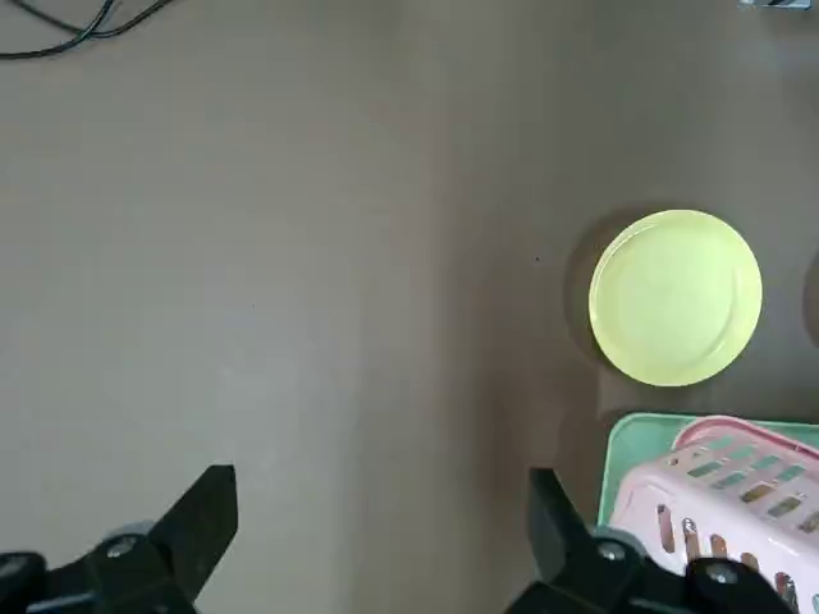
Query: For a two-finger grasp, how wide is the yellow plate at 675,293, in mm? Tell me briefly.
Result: For the yellow plate at 675,293, the width is 184mm.
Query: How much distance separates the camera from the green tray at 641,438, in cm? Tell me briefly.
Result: The depth of the green tray at 641,438 is 54.4cm.
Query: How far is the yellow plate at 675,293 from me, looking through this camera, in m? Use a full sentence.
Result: The distance from the camera to the yellow plate at 675,293 is 0.527m.
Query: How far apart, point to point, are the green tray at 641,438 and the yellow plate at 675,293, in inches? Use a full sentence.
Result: The yellow plate at 675,293 lies at a distance from the green tray at 641,438 of about 6.4in.
